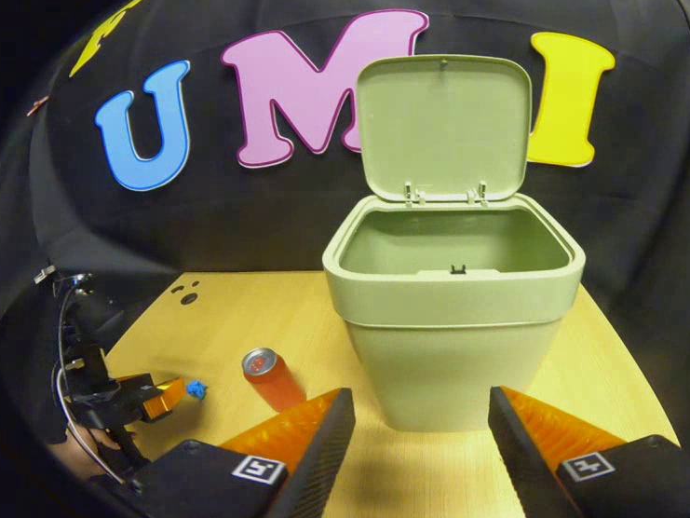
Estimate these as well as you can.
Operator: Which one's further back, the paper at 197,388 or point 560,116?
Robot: the paper at 197,388
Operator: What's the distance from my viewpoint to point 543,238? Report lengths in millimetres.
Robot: 236 millimetres
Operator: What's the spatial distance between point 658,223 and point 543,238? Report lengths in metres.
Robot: 0.535 metres
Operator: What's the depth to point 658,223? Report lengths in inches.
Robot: 15.4 inches
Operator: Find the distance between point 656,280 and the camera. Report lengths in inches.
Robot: 16.1 inches
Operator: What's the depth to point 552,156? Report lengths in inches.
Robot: 16.3 inches
